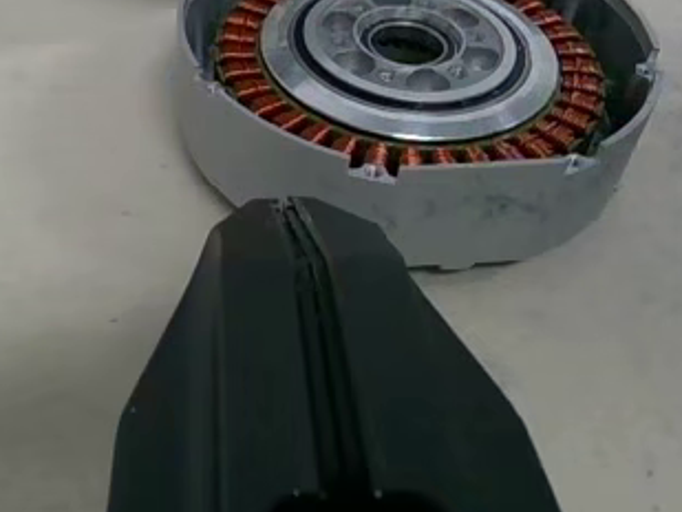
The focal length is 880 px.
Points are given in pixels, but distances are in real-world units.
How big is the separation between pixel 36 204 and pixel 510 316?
0.089 metres

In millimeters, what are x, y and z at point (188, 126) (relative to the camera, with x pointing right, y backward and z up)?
(-30, -169, 25)

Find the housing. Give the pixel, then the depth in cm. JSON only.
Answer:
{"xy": [420, 93], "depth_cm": 16.2}

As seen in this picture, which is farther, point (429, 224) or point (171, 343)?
point (429, 224)

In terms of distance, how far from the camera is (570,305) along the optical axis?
0.530 feet

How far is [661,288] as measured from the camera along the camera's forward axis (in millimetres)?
167

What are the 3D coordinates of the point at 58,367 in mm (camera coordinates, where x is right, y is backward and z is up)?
(-45, -138, -18)

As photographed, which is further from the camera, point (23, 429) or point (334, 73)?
point (334, 73)

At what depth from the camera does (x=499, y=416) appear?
0.228ft

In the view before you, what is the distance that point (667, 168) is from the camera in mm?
190

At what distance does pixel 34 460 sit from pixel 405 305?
0.251 feet

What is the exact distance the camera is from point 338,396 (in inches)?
2.63

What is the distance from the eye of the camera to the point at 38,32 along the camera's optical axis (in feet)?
0.657

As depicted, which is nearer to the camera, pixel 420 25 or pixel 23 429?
pixel 23 429

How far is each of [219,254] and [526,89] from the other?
0.340 feet

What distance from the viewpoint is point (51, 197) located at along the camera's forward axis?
0.164 m

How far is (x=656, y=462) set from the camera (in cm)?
14.1
